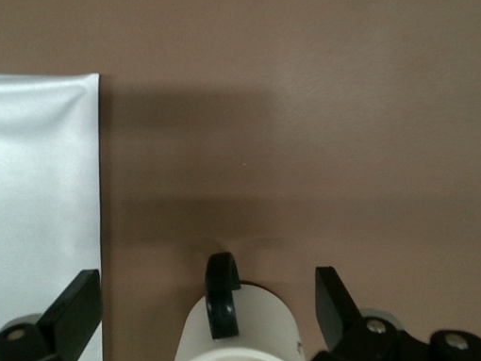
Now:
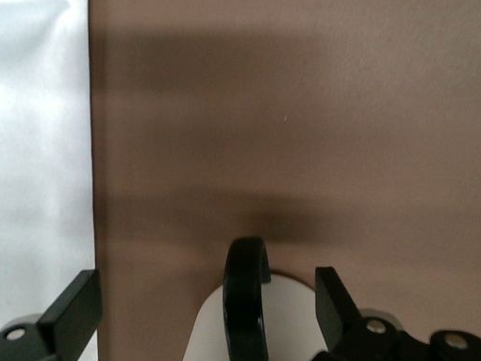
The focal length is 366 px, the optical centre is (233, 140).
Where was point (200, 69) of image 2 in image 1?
[181, 132]
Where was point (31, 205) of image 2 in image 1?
[49, 243]
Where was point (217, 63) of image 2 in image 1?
[193, 127]
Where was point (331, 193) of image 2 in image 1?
[280, 217]
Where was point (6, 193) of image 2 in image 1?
[29, 234]
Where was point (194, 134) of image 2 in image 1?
[178, 179]
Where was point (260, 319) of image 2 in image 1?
[232, 299]
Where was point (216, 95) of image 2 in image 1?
[193, 150]
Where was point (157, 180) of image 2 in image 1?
[151, 215]
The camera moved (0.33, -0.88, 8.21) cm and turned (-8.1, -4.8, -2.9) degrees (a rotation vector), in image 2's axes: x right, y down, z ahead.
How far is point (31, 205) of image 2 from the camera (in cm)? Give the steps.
In image 1: (49, 243)
Lens distortion: small
Without the rotation = (49, 243) rotated by (8.1, 4.8, 2.9) degrees = (87, 178)
Disparity in x = 87 − 31 = 56 px
Pixels from centre = 87 − 233 = -146 px
Depth = (focal length × move right − pixels from centre × move ahead) ÷ disparity = (366 × 0.33 − (-146) × 8.21) ÷ 56 = (120.78 − (-1198.66)) ÷ 56 = 1319.44 ÷ 56 = 23.6 cm
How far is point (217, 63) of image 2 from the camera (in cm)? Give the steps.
In image 1: (193, 127)
Lens distortion: small
Without the rotation = (193, 127) rotated by (8.1, 4.8, 2.9) degrees = (226, 74)
Disparity in y = 74 − 63 = 11 px
Pixels from centre = 74 − 140 = -66 px
Depth = (focal length × move down − pixels from centre × move ahead) ÷ disparity = (366 × (-0.88) − (-66) × 8.21) ÷ 11 = (-322.08 − (-541.86)) ÷ 11 = 219.78 ÷ 11 = 20.0 cm
